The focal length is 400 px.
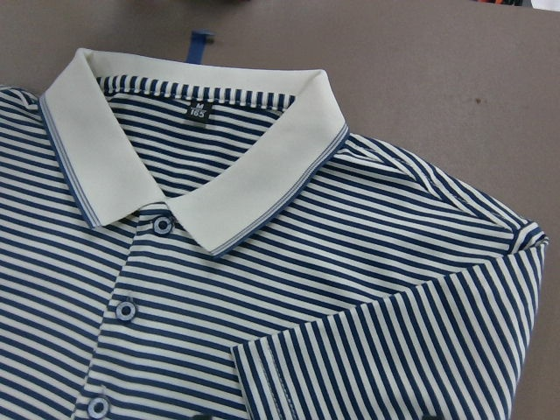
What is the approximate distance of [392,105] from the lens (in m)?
0.257

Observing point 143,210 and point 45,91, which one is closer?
point 143,210

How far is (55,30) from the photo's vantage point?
0.908 ft

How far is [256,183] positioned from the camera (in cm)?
23.5

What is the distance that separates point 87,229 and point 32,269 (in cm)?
3.6

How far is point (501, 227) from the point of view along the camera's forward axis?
22.2 cm

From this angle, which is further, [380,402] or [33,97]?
[33,97]

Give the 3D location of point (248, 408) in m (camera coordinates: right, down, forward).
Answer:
(-0.016, 0.100, 0.203)

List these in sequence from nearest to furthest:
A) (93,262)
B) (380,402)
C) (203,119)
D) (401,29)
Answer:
(380,402) < (93,262) < (203,119) < (401,29)

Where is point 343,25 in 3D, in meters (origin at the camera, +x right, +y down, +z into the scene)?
(0.042, -0.124, 0.274)

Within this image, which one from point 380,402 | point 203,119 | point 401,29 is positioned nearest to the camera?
point 380,402

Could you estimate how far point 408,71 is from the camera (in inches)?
10.36

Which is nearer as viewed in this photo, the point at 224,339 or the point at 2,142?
the point at 224,339

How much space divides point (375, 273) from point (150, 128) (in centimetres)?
16.1

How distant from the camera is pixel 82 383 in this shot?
0.208 meters

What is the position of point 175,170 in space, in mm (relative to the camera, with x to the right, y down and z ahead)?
(-64, -23, 246)

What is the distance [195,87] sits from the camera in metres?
0.255

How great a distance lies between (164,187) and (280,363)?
121mm

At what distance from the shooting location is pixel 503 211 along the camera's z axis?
0.747 feet

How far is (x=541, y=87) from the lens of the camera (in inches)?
10.18

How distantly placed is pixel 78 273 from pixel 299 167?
0.454 ft

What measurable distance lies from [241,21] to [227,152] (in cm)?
9.8

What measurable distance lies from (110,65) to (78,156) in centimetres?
6.5
